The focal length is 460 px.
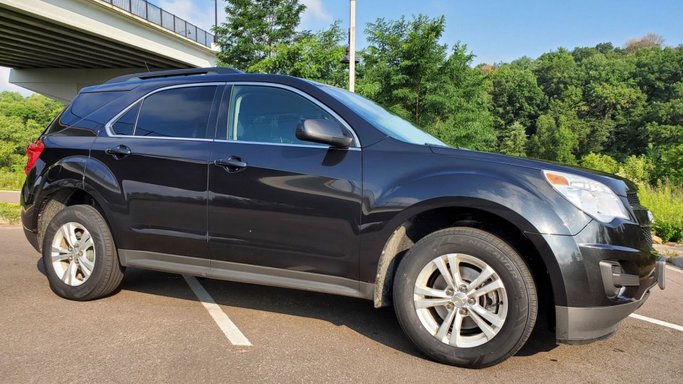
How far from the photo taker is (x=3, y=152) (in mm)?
46478

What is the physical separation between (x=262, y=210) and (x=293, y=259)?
1.29 ft

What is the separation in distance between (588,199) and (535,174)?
1.03ft

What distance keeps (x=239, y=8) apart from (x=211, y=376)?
18.3m

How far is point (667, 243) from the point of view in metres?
7.51

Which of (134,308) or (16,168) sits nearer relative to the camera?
(134,308)

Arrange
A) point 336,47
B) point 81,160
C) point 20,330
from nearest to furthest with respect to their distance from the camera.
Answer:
1. point 20,330
2. point 81,160
3. point 336,47

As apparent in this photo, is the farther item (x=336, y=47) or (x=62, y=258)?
(x=336, y=47)

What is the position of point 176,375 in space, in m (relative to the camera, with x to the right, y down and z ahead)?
(-0.92, 1.02, 2.59)

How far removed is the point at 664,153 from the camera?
4910cm

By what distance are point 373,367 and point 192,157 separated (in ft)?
6.40

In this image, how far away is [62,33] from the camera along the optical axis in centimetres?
2298

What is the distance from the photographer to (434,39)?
16.6 meters

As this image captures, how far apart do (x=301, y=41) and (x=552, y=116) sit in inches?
2749

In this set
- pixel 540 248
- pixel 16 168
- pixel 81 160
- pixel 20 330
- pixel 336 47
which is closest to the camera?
pixel 540 248

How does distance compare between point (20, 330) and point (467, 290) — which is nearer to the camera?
point (467, 290)

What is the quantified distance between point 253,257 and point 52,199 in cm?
218

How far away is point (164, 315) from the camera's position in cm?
359

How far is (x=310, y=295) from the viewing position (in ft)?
13.7

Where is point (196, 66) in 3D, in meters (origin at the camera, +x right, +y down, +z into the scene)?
(-9.42, -8.19, 30.18)

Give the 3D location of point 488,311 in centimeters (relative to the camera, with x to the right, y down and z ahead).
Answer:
(85, 69, 269)

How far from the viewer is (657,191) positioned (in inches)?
475

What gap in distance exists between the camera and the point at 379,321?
358cm
